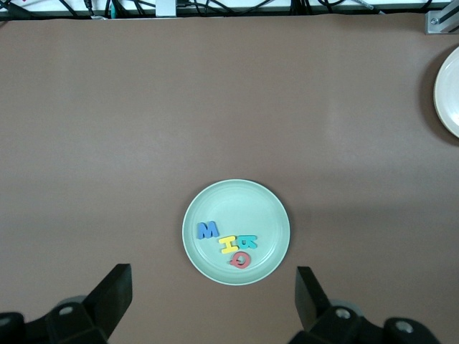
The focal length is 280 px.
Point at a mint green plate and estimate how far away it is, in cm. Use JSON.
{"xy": [242, 208], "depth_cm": 53.2}
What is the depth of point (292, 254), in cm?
53.9
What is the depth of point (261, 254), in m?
0.53
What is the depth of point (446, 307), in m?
0.54
